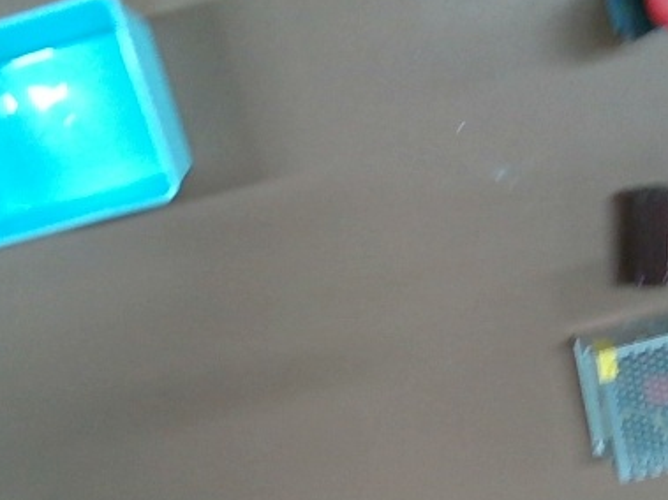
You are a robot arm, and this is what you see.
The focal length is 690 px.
What's the range from the camera to point (222, 272)? Use a full sentence. The depth of point (222, 272) is 18.2 inches.
What's the camera's distance to the cyan box located at (22, 124)? Use a full sentence. The cyan box located at (22, 124) sits 17.5 inches from the camera.
Between point (455, 340) and the cyan box located at (22, 124), what's the distance? Use a full sentence. The direct distance between point (455, 340) and the cyan box located at (22, 124) works out to 12.5 inches.
What's the distance between point (649, 474) and point (549, 166)? Use a full sentence. Going straight from point (649, 474) to point (549, 166) covers 9.7 inches.
Give me the depth of point (221, 474). Use a full sentence. The picture puts point (221, 474) at a depth of 19.7 inches.
Where along the depth axis is point (534, 238), counting from the camera? Use a full sentence. The scene depth at point (534, 238) is 17.8 inches.
From the camera, how far is point (455, 340)? Use a full sentence. The z-distance from the camera to point (455, 340) is 18.5 inches.
Please give distance of point (222, 272) from point (221, 474). Use a full sentence. The Euclidean distance from point (222, 272) to point (221, 474) measures 6.2 inches.
